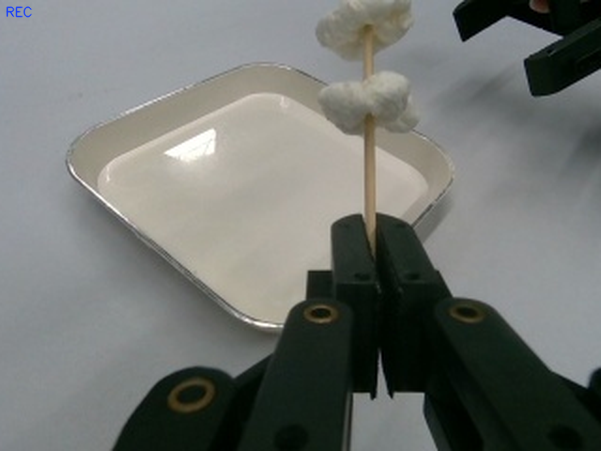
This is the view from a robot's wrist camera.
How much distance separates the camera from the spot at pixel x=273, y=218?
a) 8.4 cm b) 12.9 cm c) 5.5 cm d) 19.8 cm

d) 19.8 cm

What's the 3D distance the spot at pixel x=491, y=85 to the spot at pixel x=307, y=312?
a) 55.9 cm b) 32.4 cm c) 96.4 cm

b) 32.4 cm

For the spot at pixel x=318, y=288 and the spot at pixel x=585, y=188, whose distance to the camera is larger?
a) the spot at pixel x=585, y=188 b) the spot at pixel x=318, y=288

a) the spot at pixel x=585, y=188

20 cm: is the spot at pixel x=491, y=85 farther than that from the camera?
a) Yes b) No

a) Yes

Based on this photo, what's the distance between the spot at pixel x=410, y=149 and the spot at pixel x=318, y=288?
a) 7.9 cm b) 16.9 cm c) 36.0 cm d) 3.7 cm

b) 16.9 cm

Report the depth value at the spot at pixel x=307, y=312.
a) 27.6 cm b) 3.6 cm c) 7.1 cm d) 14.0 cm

c) 7.1 cm

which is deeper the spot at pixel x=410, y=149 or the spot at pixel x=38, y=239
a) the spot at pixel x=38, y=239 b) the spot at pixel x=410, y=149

b) the spot at pixel x=410, y=149

